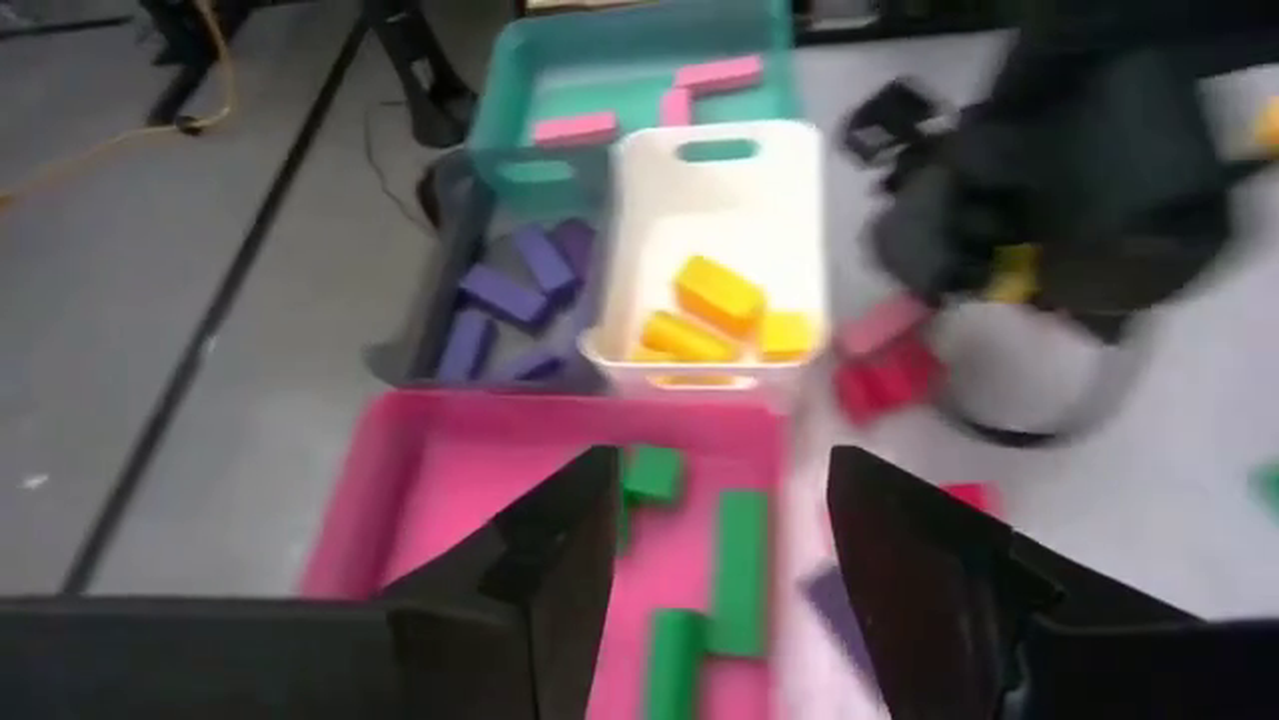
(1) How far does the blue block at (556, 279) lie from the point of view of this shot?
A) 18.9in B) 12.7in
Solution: A
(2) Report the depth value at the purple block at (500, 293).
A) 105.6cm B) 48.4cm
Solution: B
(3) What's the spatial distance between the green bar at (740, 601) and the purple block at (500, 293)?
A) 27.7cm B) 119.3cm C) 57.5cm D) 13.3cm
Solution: A
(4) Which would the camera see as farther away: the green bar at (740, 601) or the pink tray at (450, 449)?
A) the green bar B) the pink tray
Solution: B
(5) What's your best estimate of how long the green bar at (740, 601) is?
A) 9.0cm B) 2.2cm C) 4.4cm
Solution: A
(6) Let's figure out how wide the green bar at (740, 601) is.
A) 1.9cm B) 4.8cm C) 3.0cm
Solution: C
